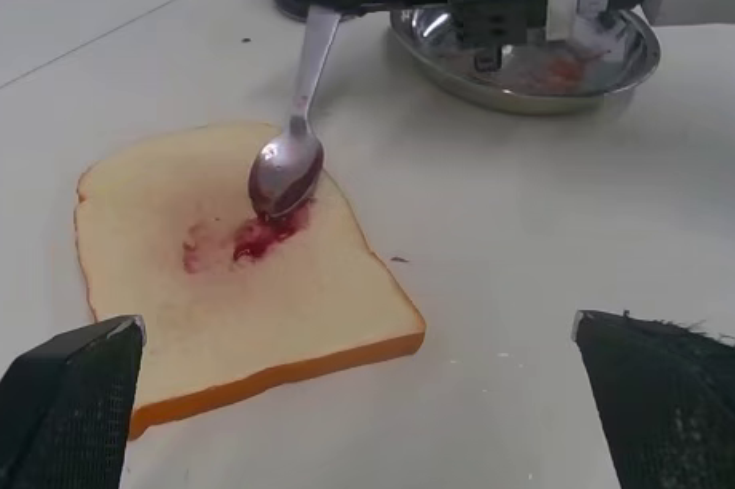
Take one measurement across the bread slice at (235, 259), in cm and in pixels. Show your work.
Actual size ≈ 10.0 cm
Opposite edges: (89, 304), (357, 222)
Apparent size = √((357 − 89)² + (304 − 222)²) = 280 px
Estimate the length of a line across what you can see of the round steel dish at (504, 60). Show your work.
Actual size ≈ 12.0 cm
Opposite edges: (415, 58), (657, 65)
Apparent size = √((657 − 415)² + (65 − 58)²) = 242 px
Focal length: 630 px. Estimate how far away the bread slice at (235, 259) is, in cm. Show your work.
Distance = focal length × actual size / apparent size = 630 × 10.0 / 280 = 22.5 cm
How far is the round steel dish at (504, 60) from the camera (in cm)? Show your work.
Distance = focal length × actual size / apparent size = 630 × 12.0 / 242 = 31.2 cm
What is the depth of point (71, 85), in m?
0.317
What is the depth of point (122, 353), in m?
0.094
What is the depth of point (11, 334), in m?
0.212
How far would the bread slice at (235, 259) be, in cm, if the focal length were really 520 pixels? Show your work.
Distance = focal length × actual size / apparent size = 520 × 10.0 / 280 = 18.6 cm
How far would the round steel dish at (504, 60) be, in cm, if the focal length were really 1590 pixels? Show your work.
Distance = focal length × actual size / apparent size = 1590 × 12.0 / 242 = 78.8 cm
